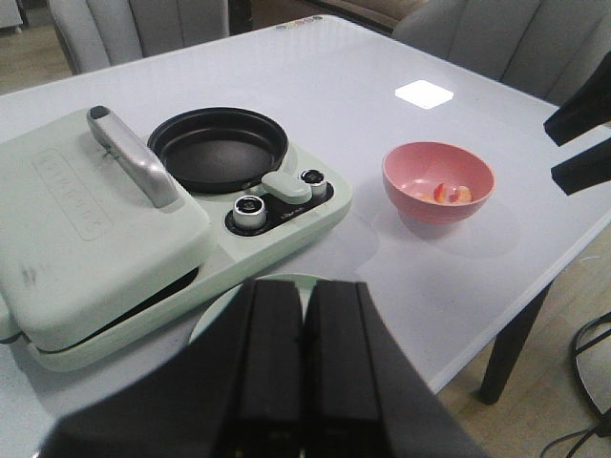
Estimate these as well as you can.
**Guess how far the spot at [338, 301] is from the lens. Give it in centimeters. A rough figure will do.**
Approximately 10 centimeters.

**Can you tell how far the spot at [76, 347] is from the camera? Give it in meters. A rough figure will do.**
Approximately 0.37 meters.

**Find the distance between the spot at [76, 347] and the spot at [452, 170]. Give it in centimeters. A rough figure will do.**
Approximately 48 centimeters.

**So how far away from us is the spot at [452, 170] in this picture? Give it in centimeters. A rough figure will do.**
Approximately 63 centimeters.

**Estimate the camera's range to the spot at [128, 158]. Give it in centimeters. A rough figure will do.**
Approximately 41 centimeters.

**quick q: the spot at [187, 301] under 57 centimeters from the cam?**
Yes.

